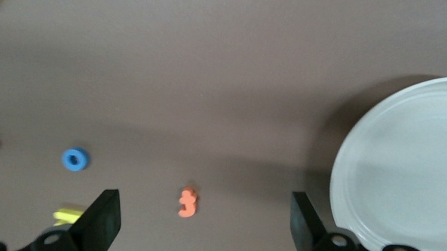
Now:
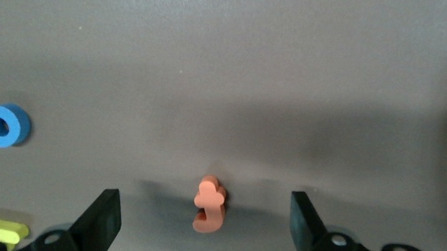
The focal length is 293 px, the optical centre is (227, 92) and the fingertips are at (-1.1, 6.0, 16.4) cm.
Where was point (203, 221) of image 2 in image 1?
[184, 211]
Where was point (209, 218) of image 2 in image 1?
[188, 209]
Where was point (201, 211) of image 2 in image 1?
[183, 206]
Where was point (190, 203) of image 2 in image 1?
[177, 201]
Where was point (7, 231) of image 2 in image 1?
[74, 215]
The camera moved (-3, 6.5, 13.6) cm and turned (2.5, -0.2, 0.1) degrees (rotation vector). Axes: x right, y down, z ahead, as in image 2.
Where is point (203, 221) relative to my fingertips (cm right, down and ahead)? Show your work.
Same point in image 1: (184, 211)
Lens distortion: small
Without the rotation = (184, 211) rotated by (-2.5, 0.2, -0.1) degrees = (184, 226)
Disparity in x = 184 − 203 = -19 px
Pixels from centre = 184 − 227 = -43 px
Depth = (focal length × move right − pixels from centre × move ahead) ÷ disparity = (293 × (-3) − (-43) × 13.6) ÷ (-19) = (-879 − (-584.8)) ÷ (-19) = -294.2 ÷ (-19) = 15.5 cm
Right of the camera = (x − centre x) × depth ÷ focal length = (203 − 227) × 15.5 ÷ 293 = -1.3 cm
Down from the camera = (y − centre y) × depth ÷ focal length = (221 − 92) × 15.5 ÷ 293 = 6.8 cm
Offset = (right, down, depth) − fingertips = (-1.3, 6.8, 15.5) − (-1.1, 6.0, 16.4) = (-0.2, 0.8, -0.9) cm
Is that point where the fingertips would close? yes
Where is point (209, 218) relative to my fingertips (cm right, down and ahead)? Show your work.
Same point in image 1: (188, 209)
Lens distortion: small, but the parallax is too slight for a reliable depth
Depth by eye ≈ 16.0 cm
Right of the camera = (x − centre x) × depth ÷ focal length = (209 − 227) × 16.0 ÷ 293 = -1.0 cm
Down from the camera = (y − centre y) × depth ÷ focal length = (218 − 92) × 16.0 ÷ 293 = 6.9 cm
Offset = (right, down, depth) − fingertips = (-1.0, 6.9, 16.0) − (-1.1, 6.0, 16.4) = (0.1, 0.9, -0.4) cm
Is that point where the fingertips would close? yes
